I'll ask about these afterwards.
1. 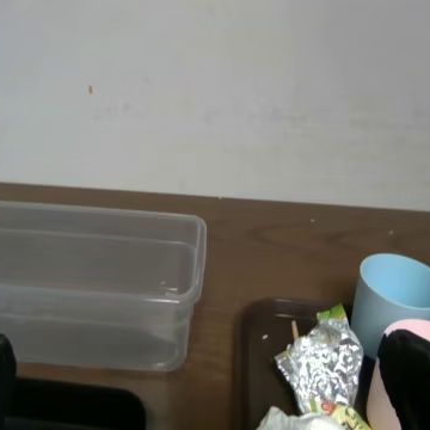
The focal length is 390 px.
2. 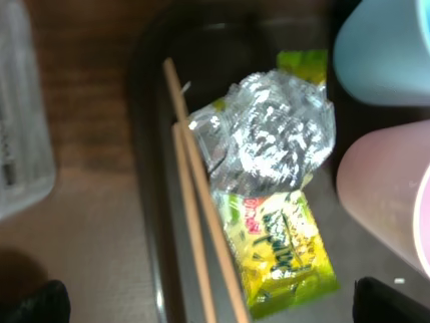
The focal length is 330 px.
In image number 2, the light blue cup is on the right.
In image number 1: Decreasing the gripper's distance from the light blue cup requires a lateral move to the right.
